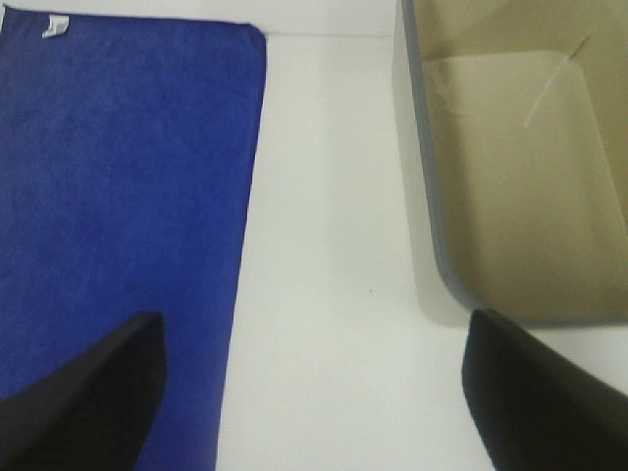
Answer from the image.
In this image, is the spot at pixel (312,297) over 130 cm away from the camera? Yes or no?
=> no
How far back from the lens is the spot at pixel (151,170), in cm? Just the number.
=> 54.9
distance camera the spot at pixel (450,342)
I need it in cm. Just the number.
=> 48.8
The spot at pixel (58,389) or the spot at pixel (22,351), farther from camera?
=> spot at pixel (22,351)
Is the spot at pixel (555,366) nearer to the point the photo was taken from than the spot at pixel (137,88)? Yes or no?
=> yes
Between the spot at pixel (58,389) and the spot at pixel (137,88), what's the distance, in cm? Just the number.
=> 55.4
